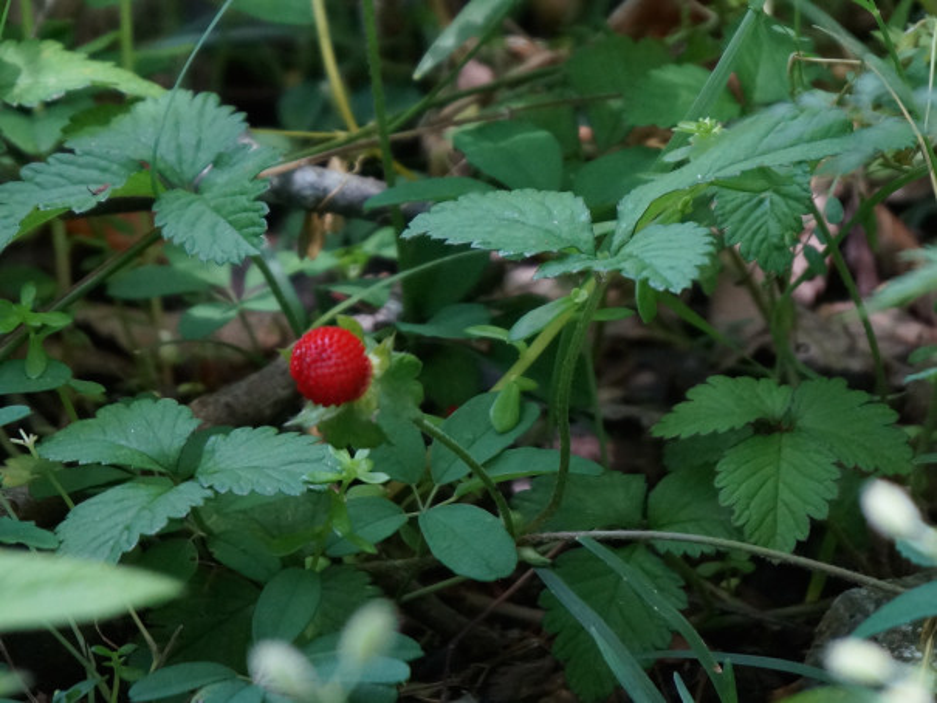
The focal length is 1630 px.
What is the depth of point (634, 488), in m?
0.30
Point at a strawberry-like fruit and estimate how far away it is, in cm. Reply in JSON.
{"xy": [330, 366], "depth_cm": 25.5}
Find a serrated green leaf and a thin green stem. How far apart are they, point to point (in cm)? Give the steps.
Serrated green leaf: pixel (745, 154), depth ≈ 25.8 cm
Thin green stem: pixel (716, 545), depth ≈ 27.3 cm
Difference in the image plane ≈ 6.4 cm
Depth difference = 27.3 − 25.8 = 1.5 cm
Straight-line distance = √(difference in the image plane² + depth difference²) = √(6.4² + 1.5²) = 6.6 cm
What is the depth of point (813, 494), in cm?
27.9
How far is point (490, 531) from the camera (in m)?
0.27
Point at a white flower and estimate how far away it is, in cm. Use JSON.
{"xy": [860, 661], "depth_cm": 18.2}
